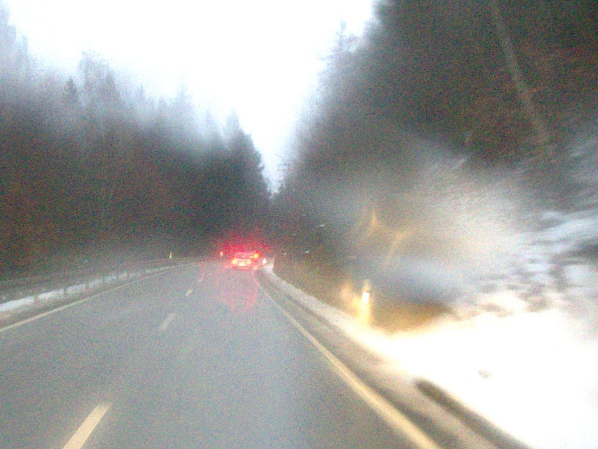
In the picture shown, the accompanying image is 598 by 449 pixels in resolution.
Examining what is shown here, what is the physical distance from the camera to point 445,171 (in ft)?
108

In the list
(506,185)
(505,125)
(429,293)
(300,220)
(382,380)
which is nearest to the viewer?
(382,380)

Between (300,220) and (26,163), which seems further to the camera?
(300,220)

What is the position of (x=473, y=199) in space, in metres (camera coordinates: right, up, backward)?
(5.14, 0.70, -24.19)

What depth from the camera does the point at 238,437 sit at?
6796 mm

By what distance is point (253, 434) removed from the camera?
6.93 m

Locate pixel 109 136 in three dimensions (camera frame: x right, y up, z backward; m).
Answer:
(-13.14, 5.80, -55.63)

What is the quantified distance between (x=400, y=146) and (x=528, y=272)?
29.5 metres

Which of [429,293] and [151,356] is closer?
[151,356]

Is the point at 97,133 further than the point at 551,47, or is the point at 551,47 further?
the point at 97,133

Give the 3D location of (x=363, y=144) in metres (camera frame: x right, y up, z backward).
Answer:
(3.29, 3.93, -42.07)

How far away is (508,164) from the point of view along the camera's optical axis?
65.8ft

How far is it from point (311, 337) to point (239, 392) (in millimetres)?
6427

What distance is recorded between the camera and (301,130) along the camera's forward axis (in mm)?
55949

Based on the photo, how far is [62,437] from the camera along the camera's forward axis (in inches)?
259

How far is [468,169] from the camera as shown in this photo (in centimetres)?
2844

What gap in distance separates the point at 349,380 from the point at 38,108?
3493cm

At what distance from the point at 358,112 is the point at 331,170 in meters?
8.56

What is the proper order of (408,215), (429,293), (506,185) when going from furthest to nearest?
(408,215) > (506,185) > (429,293)

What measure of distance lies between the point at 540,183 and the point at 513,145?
110 centimetres

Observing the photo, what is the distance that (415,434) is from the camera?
704 centimetres

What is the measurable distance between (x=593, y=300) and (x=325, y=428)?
5.75 metres

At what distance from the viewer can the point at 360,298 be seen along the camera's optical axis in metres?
14.8
